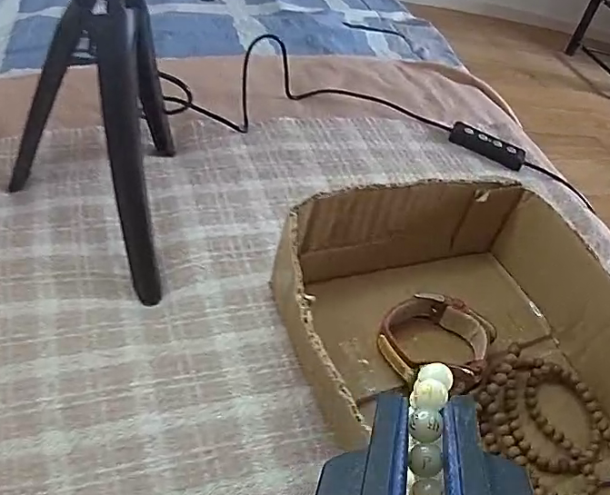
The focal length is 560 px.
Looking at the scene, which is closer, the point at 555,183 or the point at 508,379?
the point at 508,379

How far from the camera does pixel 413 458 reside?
0.113 meters

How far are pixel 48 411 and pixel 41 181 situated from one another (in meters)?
0.170

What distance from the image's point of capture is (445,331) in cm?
30.6

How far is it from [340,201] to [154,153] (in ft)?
0.553

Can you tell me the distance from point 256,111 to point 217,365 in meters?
0.241

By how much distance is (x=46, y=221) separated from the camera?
1.068 feet

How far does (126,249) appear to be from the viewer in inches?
11.78

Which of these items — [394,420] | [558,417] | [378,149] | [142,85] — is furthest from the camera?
[378,149]

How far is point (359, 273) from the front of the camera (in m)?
0.330

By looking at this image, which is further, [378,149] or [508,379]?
[378,149]

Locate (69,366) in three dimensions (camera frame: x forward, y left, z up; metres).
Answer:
(0.261, 0.121, -0.057)

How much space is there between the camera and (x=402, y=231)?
32.5 centimetres

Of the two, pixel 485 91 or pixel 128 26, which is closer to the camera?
pixel 128 26

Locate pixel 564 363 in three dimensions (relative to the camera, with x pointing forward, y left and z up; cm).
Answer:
(30.9, -15.6, -7.1)

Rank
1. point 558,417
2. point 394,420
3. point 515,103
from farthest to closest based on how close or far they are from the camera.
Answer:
point 515,103
point 558,417
point 394,420

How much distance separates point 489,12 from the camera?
1817 mm

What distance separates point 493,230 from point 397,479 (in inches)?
11.40

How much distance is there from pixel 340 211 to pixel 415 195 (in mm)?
47

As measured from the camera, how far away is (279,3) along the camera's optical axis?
2.180 feet

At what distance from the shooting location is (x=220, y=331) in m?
0.295

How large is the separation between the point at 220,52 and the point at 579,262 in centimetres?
40.1

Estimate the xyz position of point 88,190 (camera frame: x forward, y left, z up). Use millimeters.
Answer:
(352, 145, 38)
